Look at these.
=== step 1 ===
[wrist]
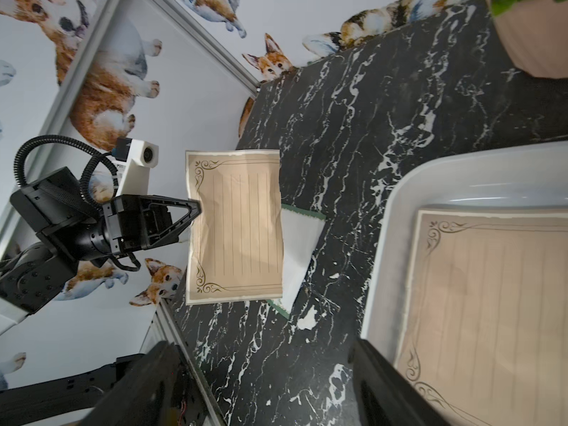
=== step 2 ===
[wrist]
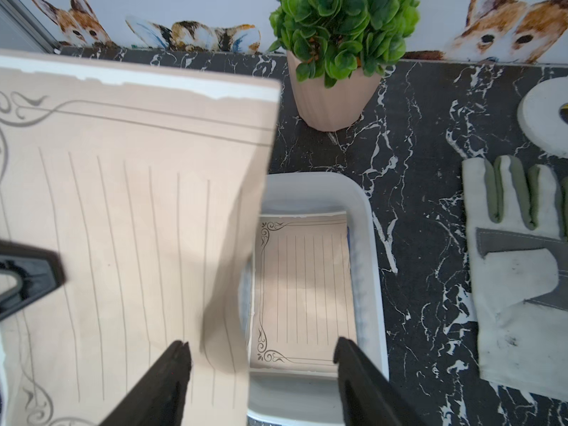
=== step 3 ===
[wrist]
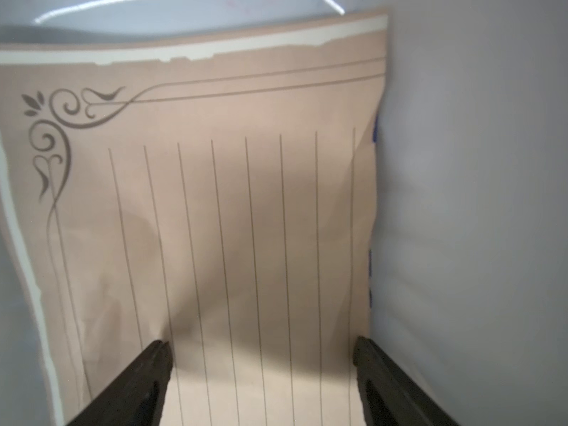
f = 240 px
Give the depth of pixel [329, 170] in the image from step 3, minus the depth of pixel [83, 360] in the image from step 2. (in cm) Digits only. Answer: -2.2
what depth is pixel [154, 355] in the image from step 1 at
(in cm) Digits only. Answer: 7.9
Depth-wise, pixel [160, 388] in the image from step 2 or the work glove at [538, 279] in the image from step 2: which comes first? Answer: pixel [160, 388] in the image from step 2
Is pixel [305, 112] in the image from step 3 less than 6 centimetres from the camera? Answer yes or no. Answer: No
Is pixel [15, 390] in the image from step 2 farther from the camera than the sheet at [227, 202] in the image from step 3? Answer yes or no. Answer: Yes
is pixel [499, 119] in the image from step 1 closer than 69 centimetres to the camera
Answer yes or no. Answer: Yes
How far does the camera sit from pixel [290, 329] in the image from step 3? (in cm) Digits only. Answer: 9.9
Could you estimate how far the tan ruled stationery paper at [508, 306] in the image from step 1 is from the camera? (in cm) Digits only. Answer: 22.1
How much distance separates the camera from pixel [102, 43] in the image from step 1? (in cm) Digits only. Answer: 53.8
